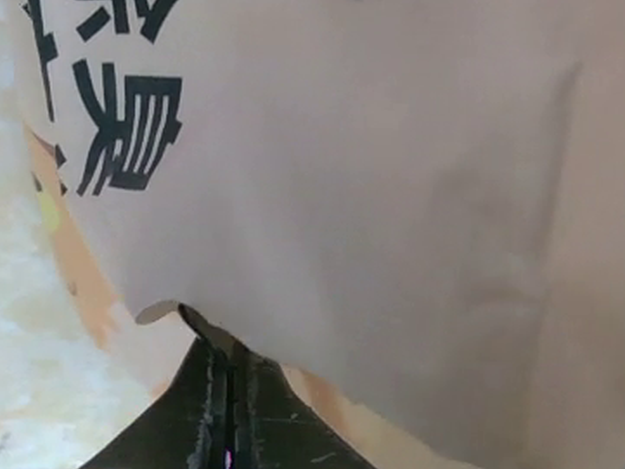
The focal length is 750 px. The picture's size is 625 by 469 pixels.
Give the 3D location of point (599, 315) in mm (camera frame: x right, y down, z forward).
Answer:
(48, 14, 130)

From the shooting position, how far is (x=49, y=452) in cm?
31.6

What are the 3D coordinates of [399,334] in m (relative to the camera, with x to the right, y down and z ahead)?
(0.014, 0.017, 0.129)

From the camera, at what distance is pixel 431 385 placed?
0.129m

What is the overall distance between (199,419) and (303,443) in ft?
0.051

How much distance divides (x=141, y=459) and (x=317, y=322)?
0.175 ft

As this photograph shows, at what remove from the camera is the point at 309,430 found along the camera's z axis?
0.094 m

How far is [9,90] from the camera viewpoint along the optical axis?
29.8 cm

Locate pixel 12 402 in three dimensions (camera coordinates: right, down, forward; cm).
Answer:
(-12.9, 7.2, 30.9)

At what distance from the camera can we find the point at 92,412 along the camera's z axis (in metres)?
0.320

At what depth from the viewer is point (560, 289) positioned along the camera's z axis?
0.422 feet

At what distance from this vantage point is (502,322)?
128 mm

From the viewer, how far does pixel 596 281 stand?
13.0 centimetres

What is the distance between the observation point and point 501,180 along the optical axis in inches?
4.98
